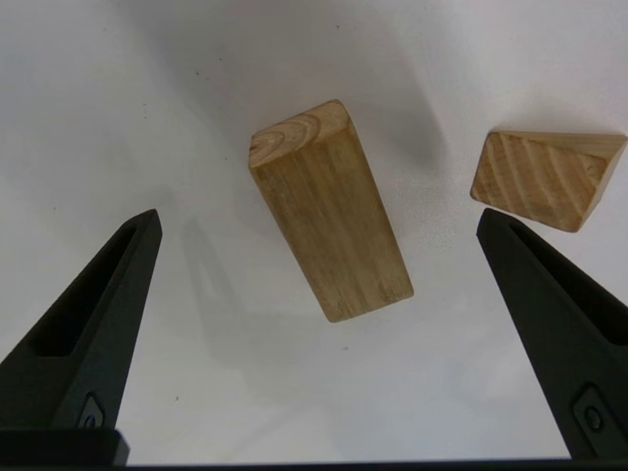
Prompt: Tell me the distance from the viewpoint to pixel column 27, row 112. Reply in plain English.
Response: Its depth is about 12 cm.

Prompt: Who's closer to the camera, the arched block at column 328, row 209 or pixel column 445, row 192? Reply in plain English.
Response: The arched block at column 328, row 209 is nearer the lens.

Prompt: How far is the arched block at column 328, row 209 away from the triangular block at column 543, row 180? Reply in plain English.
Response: approx 7 cm

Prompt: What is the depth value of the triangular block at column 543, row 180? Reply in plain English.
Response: It's about 13 cm away.

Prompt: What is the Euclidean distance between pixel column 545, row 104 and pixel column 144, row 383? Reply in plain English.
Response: Estimated: 19 cm.

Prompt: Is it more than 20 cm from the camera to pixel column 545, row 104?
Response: Nope

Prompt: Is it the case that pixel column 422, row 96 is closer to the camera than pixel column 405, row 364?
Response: Yep

